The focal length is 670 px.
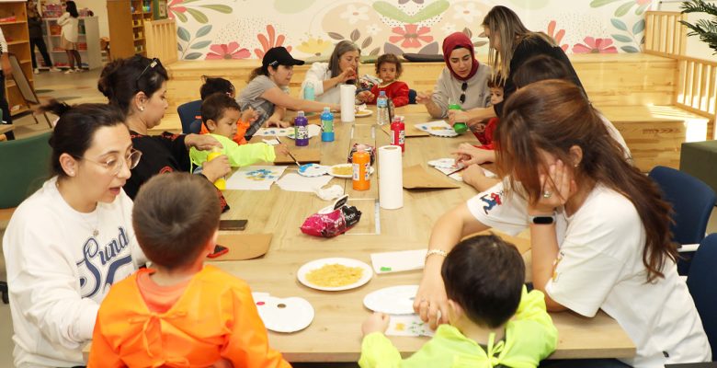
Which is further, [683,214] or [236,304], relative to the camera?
[683,214]

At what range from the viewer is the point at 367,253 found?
2.03 m

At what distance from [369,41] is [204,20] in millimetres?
1834

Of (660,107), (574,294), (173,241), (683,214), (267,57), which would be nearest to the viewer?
(173,241)

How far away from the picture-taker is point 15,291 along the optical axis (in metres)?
1.64

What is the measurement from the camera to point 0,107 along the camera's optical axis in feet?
23.1

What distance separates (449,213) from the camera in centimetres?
203

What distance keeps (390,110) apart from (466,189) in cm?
145

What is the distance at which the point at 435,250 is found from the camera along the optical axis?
73.0 inches

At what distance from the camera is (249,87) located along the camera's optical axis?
457cm

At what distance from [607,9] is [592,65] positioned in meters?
0.90

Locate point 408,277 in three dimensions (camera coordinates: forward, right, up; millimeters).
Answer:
(1862, 140, -261)

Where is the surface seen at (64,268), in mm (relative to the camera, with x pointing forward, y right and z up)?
(1670, -736, -211)

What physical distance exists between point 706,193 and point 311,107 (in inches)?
110

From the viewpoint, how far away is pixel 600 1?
284 inches

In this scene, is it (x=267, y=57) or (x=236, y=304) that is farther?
(x=267, y=57)

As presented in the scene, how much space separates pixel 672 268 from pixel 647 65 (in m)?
5.71

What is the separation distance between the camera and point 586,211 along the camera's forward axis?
1.57 metres

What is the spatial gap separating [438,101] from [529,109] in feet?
9.60

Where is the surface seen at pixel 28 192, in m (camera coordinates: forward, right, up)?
(3.49, -1.73, -0.05)

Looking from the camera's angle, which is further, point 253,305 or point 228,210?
point 228,210

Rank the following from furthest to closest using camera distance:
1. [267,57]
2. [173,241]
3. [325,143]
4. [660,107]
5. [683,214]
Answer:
[660,107] > [267,57] > [325,143] > [683,214] > [173,241]

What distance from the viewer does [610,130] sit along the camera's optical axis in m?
2.01
